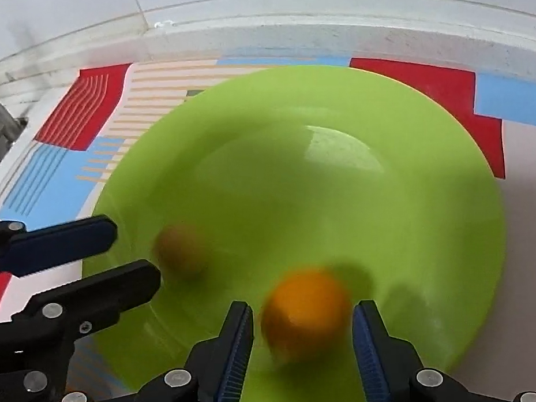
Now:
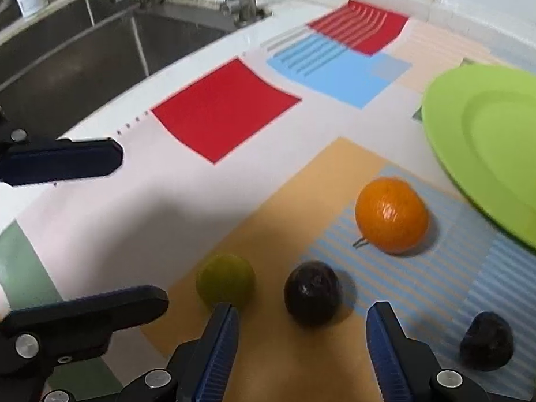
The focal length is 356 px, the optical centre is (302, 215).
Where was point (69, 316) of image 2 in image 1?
on the gripper
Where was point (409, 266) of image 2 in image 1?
out of view
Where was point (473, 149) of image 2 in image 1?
hidden
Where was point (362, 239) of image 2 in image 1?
out of view
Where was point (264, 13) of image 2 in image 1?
[25, 122]
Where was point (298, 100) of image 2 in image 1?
hidden
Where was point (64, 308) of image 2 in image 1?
on the gripper
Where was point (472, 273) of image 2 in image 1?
out of view
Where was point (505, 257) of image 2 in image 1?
out of view
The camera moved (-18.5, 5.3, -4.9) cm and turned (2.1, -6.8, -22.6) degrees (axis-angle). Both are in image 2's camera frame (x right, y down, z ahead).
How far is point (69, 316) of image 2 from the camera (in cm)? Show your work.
In image 1: it moves with the camera, so can't triangulate
Depth by eye ≈ 8.4 cm
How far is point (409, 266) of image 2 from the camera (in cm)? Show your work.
In image 1: out of view, so can't triangulate
Depth by eye ≈ 18.4 cm
